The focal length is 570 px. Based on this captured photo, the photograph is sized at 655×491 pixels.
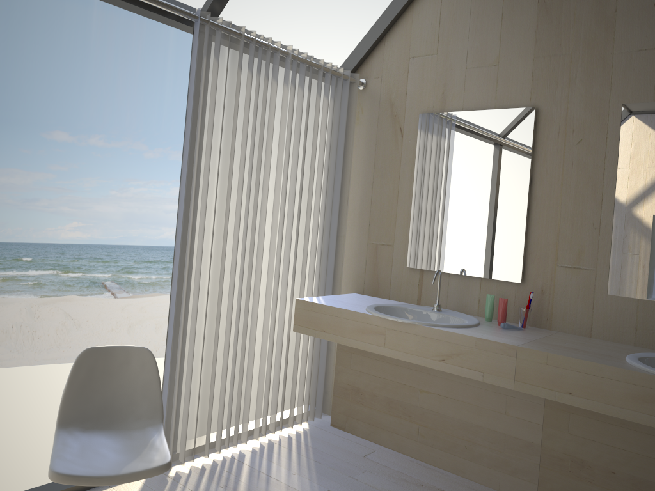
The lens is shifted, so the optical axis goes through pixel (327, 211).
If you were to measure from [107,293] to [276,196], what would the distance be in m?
10.5

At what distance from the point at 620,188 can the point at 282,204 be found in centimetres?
162

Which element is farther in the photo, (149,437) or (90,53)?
(90,53)

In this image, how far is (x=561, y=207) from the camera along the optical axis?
8.85 ft

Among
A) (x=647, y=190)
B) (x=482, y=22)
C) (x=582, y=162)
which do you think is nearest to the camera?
(x=647, y=190)

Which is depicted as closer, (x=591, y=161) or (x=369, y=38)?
(x=591, y=161)

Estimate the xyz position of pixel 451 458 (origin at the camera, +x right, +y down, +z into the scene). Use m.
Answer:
(0.62, 1.24, 2.83)

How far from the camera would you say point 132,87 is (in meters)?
12.4

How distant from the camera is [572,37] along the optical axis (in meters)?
2.71

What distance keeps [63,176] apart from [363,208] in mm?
10101

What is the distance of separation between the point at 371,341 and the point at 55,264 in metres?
10.8

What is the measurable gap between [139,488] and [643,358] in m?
2.13

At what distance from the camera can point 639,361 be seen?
210 centimetres

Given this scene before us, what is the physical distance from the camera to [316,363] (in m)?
3.29

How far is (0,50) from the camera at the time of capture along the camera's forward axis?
11.0m

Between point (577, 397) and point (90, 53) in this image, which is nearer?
point (577, 397)

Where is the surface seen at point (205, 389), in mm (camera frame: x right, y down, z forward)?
(-587, 854, 2715)

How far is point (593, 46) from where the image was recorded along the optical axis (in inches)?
104

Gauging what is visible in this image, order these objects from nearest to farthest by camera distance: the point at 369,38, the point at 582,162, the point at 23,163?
the point at 582,162 → the point at 369,38 → the point at 23,163

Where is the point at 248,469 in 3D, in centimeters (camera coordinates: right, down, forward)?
(-37, 122, 268)

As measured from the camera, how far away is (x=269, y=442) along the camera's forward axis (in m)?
3.01

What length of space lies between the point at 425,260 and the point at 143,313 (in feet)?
35.6

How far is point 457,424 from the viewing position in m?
2.82
